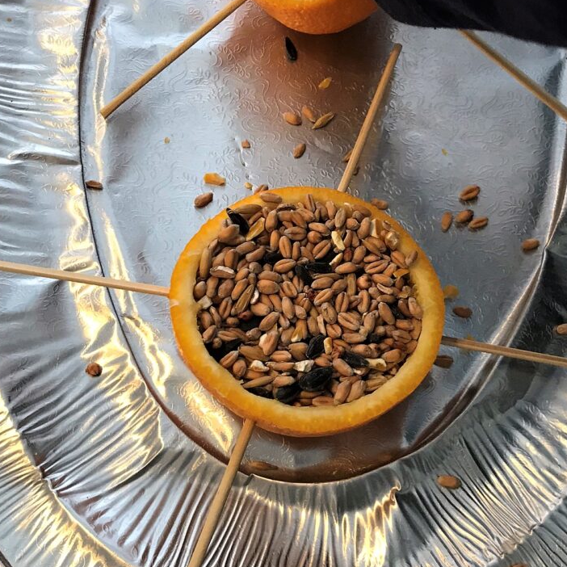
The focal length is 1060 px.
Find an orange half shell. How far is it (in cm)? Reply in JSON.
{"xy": [304, 414], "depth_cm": 30.8}
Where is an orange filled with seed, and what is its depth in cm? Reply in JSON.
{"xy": [306, 310], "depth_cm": 32.4}
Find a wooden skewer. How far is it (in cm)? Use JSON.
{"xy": [243, 438], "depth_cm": 31.4}
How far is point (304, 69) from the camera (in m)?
0.391
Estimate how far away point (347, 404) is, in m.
0.311
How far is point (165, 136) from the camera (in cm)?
38.2
